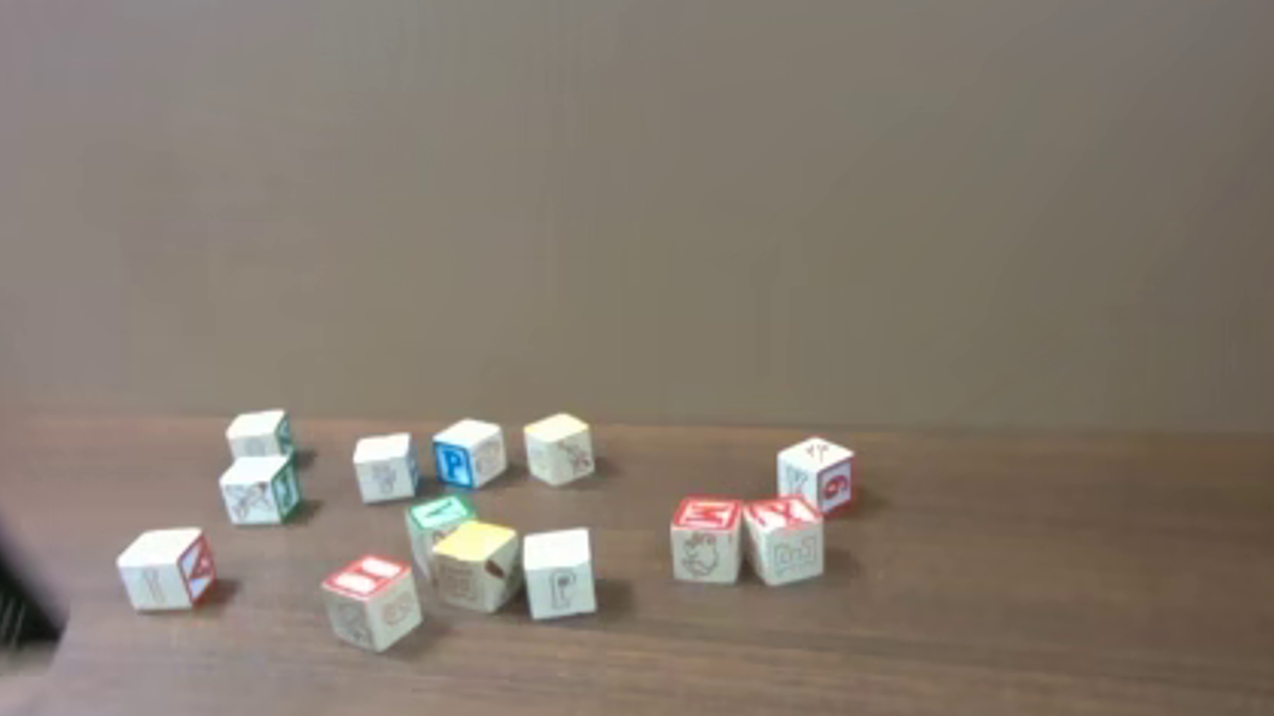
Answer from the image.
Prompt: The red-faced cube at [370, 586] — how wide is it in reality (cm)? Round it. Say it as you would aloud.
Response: four centimetres

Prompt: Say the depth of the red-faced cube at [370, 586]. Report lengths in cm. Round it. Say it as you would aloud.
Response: forty-four centimetres

